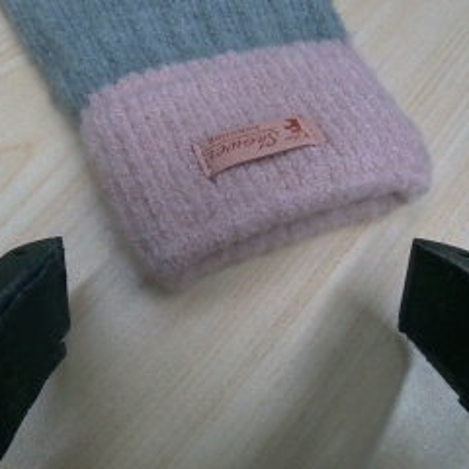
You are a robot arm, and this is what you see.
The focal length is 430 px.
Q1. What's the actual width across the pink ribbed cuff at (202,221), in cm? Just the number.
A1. 8.0

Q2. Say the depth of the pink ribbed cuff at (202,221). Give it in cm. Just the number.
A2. 9.7

